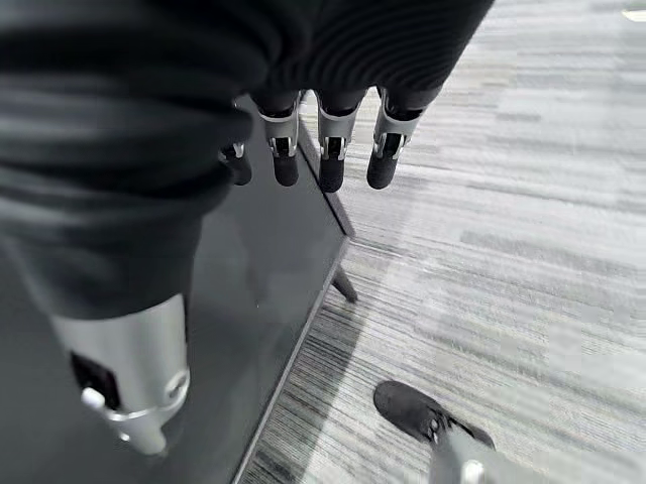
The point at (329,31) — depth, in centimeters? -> About 6.1 cm.
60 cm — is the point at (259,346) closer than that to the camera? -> Yes.
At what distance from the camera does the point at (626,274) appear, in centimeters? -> About 50.0 cm.
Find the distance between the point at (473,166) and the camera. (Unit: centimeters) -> About 67.9 cm.
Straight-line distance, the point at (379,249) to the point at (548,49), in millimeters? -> About 650 mm.
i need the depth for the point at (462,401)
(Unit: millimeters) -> About 501 mm.
